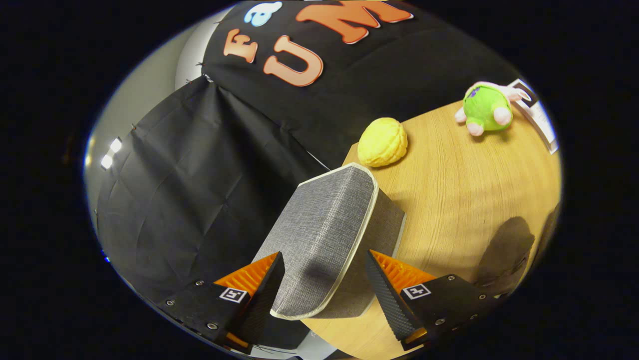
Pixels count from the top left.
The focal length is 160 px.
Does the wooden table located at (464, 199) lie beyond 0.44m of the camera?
no
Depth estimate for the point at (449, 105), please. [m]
0.362
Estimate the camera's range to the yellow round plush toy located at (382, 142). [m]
0.398
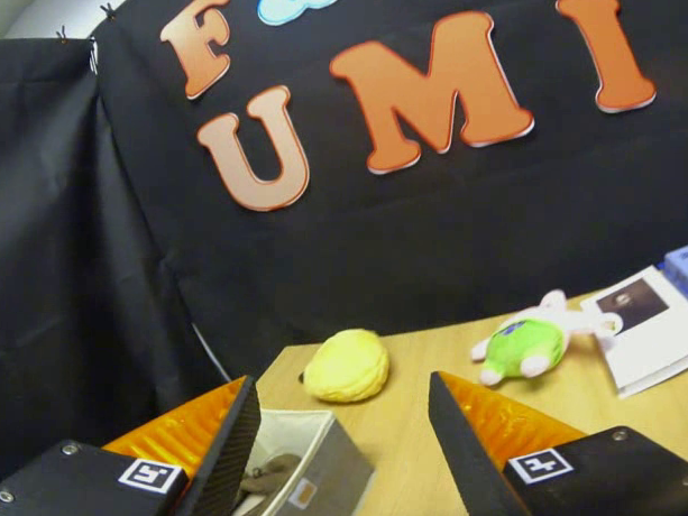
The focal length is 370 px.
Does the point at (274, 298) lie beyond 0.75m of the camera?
yes
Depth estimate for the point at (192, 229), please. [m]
1.006
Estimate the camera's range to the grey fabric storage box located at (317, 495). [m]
0.312
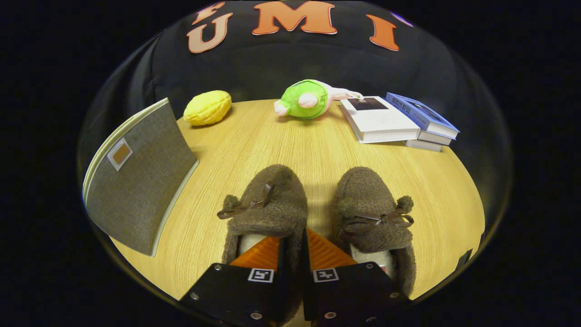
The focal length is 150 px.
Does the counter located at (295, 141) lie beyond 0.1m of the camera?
yes
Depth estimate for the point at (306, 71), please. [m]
0.498
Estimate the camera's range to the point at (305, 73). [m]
0.507
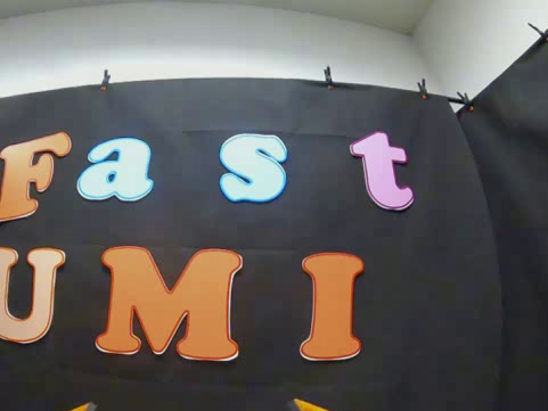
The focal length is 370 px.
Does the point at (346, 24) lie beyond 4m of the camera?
no
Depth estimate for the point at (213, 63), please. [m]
1.894
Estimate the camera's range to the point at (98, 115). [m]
1.140
